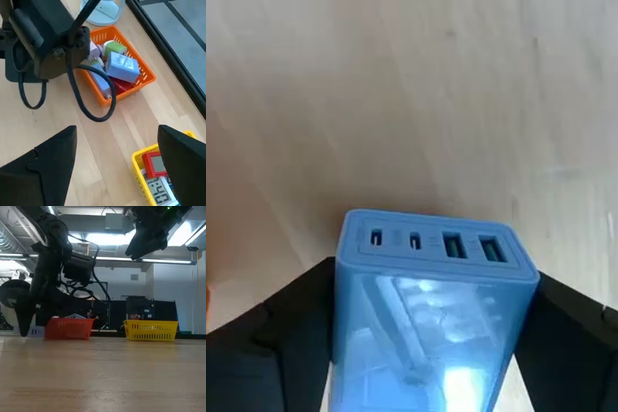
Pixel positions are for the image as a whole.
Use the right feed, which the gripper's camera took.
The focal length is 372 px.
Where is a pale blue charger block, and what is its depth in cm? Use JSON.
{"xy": [433, 291], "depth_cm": 8.0}
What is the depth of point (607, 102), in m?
0.093
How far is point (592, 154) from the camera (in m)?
0.100
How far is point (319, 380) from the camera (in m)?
0.084
